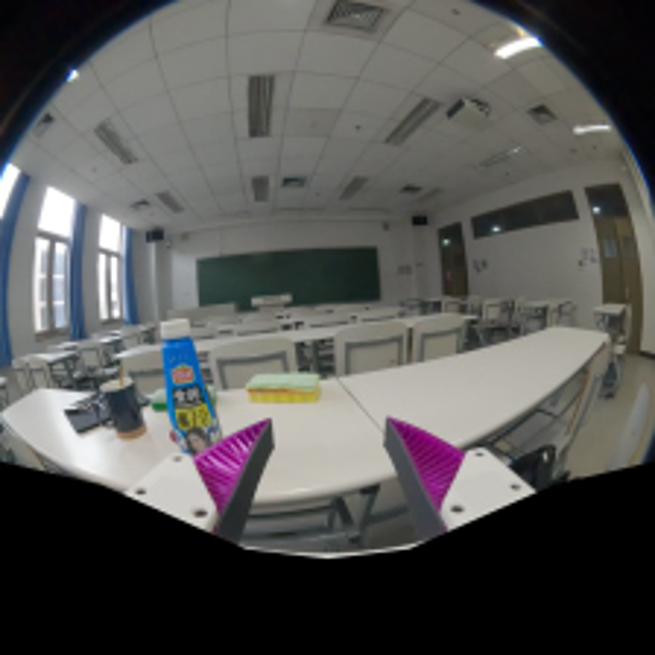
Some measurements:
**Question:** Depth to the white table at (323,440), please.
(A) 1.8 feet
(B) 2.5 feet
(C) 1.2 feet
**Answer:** (C)

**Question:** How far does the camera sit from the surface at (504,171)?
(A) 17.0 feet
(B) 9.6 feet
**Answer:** (B)

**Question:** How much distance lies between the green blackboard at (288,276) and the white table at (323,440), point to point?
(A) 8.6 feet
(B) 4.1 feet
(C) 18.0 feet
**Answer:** (C)

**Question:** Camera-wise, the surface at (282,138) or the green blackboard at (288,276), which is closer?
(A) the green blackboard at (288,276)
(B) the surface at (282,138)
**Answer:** (B)

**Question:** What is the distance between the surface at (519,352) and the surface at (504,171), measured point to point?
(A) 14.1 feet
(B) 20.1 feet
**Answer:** (A)

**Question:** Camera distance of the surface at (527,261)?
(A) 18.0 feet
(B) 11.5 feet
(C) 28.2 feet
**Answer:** (B)

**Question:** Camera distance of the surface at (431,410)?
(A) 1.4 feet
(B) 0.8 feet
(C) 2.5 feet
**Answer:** (A)

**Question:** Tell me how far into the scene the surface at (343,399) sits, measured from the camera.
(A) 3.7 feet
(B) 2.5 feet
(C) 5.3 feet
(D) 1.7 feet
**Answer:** (D)

